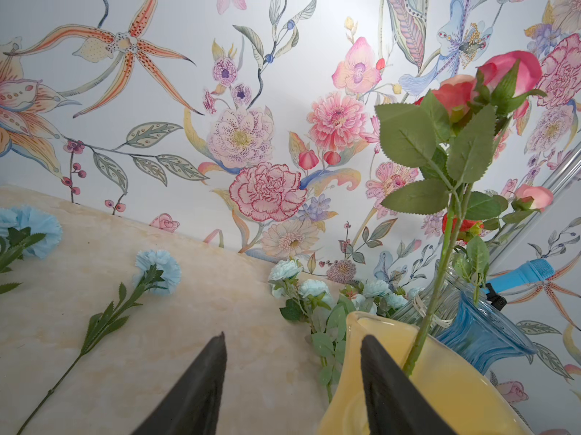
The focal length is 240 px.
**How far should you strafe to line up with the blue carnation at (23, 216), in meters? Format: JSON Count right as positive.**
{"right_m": -0.328}

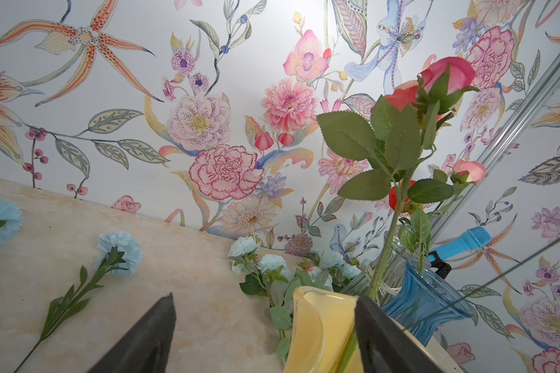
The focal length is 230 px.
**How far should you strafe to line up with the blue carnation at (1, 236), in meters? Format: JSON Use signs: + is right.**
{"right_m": -0.344}

